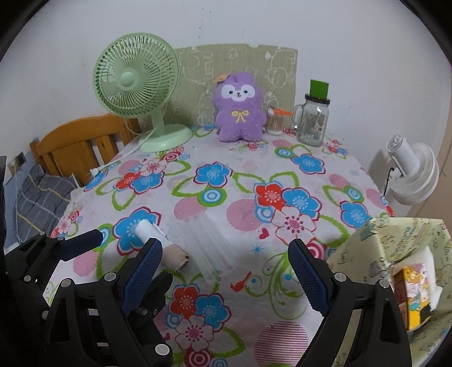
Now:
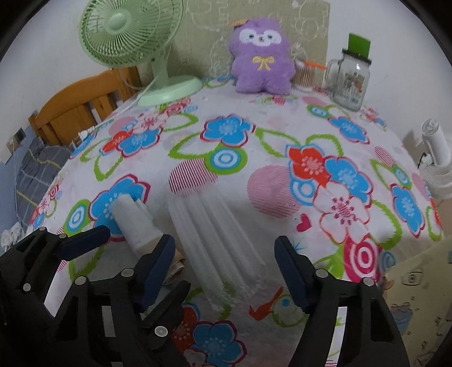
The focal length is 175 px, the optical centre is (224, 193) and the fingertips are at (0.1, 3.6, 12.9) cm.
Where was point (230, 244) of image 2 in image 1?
[216, 247]
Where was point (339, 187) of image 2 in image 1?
[292, 209]
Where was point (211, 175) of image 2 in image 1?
[203, 207]
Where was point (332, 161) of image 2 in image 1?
[288, 191]
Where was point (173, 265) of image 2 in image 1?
[182, 259]
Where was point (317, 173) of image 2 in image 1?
[276, 201]
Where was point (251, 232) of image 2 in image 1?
[229, 240]
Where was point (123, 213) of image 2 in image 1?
[145, 231]
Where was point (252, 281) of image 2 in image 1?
[230, 267]
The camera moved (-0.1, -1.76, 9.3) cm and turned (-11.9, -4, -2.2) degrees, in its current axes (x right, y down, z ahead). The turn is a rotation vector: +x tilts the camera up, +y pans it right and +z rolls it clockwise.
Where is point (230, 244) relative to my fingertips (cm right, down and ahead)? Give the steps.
Same point in image 1: (216, 247)
Lens distortion: small
With the camera's turn undone = (216, 247) rotated by (11.9, 4, 2.2) degrees = (227, 209)
Parallax in y = 209 - 244 = -35 px
Pixels from centre = 209 - 193 = 16 px
Depth = (focal length × move down - pixels from centre × move ahead) / parallax = (175 × (-1.76) - 16 × 9.3) / (-35) = (-308 - 148.8) / (-35) = -456.8 / (-35) = 13.1 cm
Right of the camera = (x - centre x) × depth / focal length = (230 - 224) × 13.1 / 175 = 0.4 cm
Down from the camera = (y - centre y) × depth / focal length = (244 - 193) × 13.1 / 175 = 3.8 cm
From the fingertips = (right, down, depth) - fingertips = (0.4, 3.8, 13.1) - (0.1, 3.6, 12.9) = (0.3, 0.2, 0.2) cm
Is that point where the fingertips would close? yes
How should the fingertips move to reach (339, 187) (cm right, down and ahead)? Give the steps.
Same point in image 1: (292, 209)
Lens distortion: too large to triangulate
Depth ≈ 16.3 cm
Right of the camera ≈ 12.7 cm
Down from the camera ≈ -0.6 cm
From the fingertips = (right, down, depth) - fingertips = (12.7, -0.6, 16.3) - (0.1, 3.6, 12.9) = (12.6, -4.2, 3.4) cm
Is that point where the fingertips would close? no
